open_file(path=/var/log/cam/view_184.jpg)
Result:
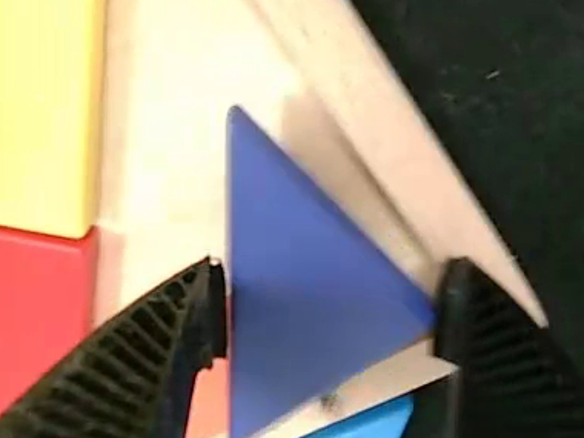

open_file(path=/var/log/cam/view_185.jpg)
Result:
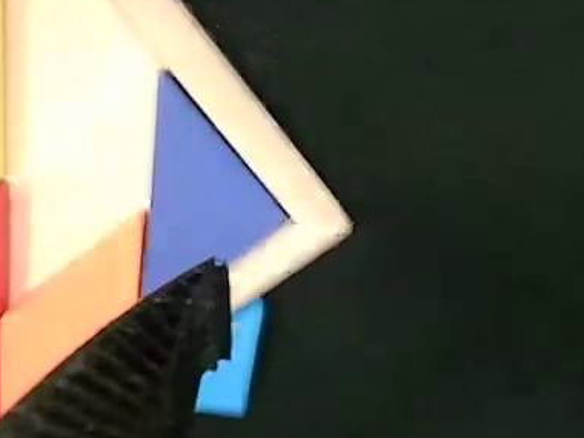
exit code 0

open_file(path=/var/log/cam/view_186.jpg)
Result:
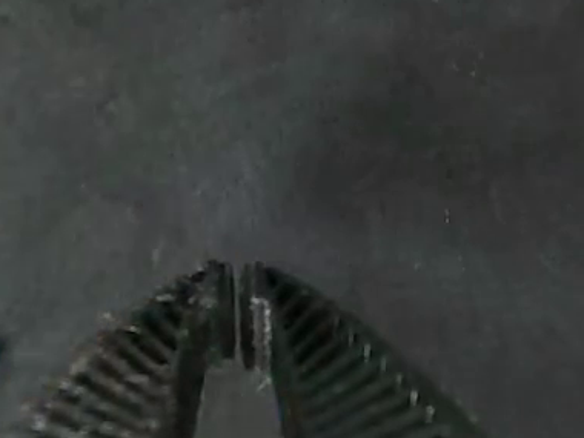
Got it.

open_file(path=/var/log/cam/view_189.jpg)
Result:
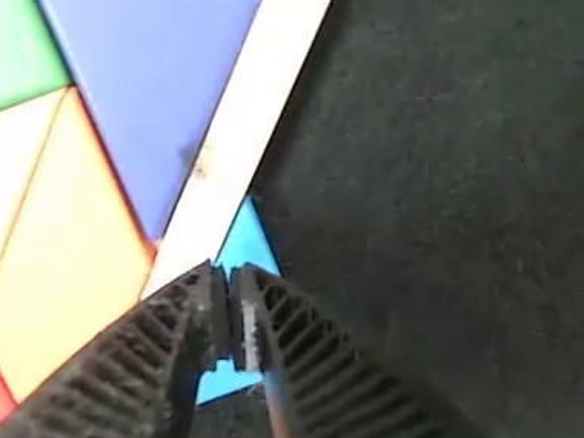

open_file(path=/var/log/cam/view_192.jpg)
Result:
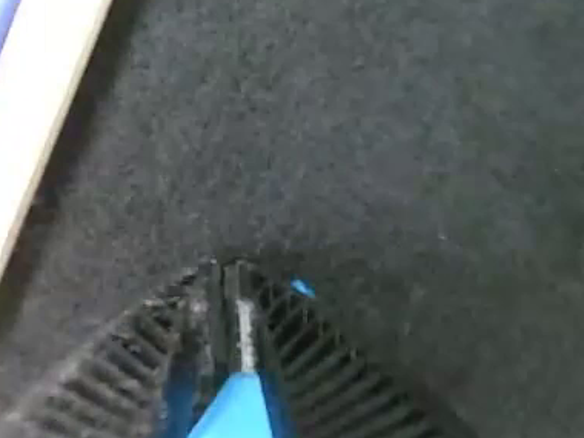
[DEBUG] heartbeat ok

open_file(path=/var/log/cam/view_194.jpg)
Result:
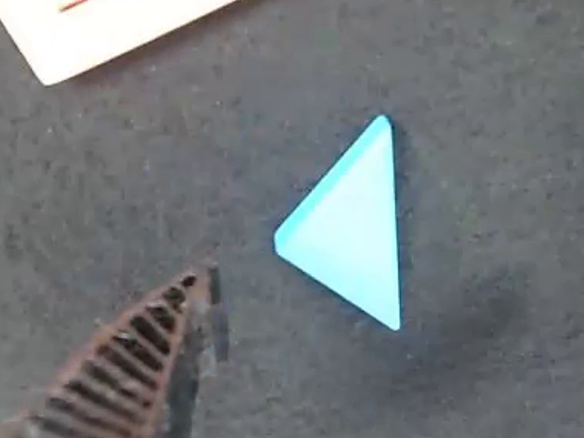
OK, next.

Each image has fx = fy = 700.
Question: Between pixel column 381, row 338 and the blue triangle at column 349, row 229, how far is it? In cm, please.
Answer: Best guess: 3.2 cm.

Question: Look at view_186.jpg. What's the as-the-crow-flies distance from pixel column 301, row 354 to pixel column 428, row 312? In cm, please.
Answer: Roughly 5.2 cm.

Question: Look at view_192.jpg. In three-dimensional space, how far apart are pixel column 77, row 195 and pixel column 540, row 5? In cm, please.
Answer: Roughly 8.3 cm in a straight line.

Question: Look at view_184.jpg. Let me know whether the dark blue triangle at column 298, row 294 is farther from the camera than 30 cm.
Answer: no

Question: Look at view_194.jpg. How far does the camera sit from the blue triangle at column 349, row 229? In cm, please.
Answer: 15.0 cm or so.

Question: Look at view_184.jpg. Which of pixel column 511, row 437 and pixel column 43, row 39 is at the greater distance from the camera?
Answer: Probably pixel column 43, row 39.

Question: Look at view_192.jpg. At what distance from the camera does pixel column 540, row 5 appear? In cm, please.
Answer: The depth is 11.5 cm.

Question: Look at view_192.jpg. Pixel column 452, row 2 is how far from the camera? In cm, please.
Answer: Depth: 11.4 cm.

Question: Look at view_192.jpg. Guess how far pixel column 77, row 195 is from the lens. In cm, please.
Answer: Depth: 11.6 cm.

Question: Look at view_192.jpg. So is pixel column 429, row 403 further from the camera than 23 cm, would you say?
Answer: no

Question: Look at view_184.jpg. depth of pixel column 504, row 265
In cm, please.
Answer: Roughly 13.2 cm from the viewpoint.

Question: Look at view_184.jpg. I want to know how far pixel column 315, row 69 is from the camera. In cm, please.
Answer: The depth is 11.4 cm.

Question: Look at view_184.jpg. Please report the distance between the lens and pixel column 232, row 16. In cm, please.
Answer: 11.1 cm or so.

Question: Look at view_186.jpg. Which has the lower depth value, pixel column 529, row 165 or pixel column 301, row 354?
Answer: Pixel column 301, row 354, it seems.

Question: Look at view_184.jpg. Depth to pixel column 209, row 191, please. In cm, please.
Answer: 12.8 cm.

